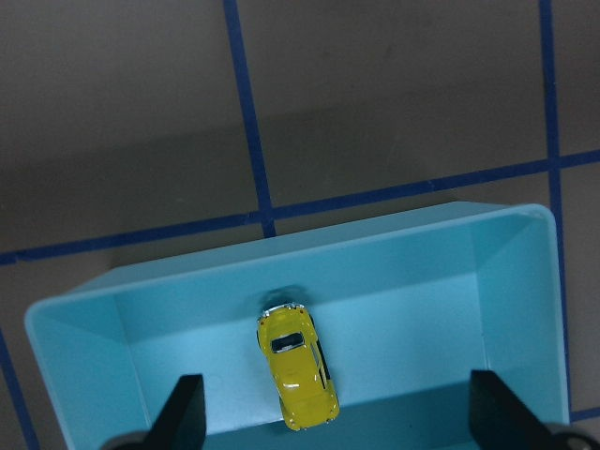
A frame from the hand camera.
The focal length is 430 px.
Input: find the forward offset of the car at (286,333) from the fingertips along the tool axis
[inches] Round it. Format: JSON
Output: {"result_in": 7}
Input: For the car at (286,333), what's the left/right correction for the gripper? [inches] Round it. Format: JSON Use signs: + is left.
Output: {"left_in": 1}
